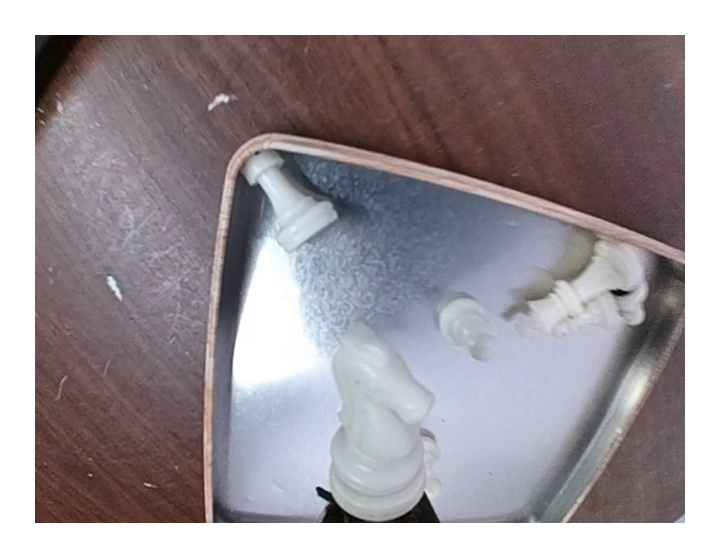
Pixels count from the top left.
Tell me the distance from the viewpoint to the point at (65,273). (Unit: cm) 11.3
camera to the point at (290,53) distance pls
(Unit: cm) 9.8
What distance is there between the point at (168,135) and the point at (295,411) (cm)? 9.9
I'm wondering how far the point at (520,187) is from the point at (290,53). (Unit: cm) 7.9
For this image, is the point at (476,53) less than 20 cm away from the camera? yes
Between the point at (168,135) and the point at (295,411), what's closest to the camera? point at (168,135)
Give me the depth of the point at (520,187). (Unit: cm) 11.7
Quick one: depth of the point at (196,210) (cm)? 11.1
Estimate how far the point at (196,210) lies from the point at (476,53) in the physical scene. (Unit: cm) 9.4
